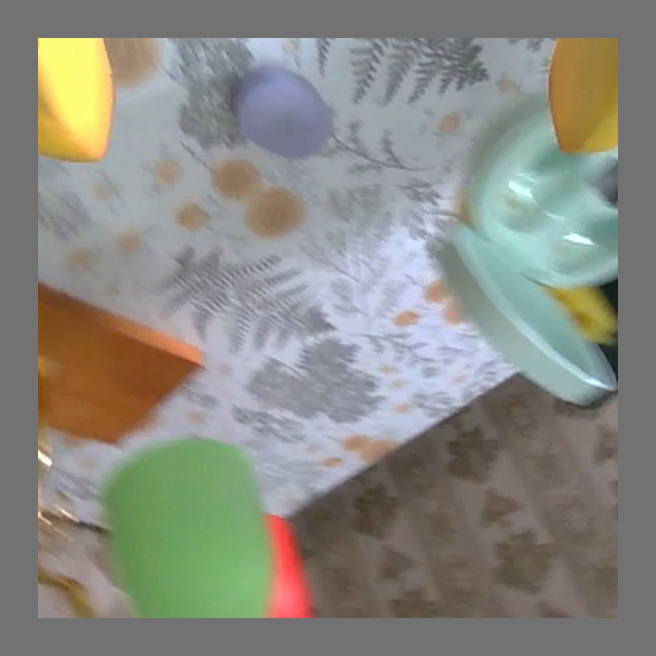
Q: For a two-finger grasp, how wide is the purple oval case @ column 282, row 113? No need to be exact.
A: approx. 6 centimeters
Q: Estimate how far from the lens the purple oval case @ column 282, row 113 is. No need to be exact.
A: approx. 39 centimeters
